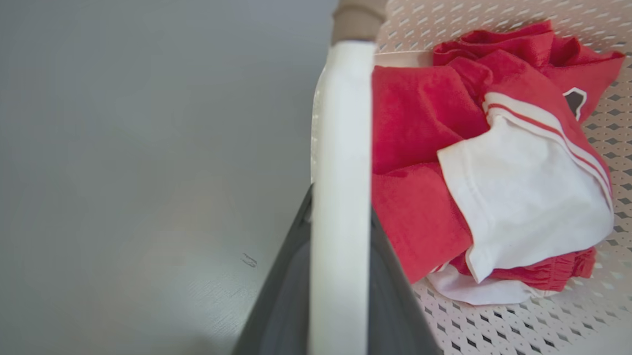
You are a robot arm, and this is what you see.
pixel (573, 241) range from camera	155 millimetres
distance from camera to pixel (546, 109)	139 millimetres
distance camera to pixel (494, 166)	137 millimetres
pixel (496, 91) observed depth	140 millimetres
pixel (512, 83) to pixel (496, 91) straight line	12 millimetres
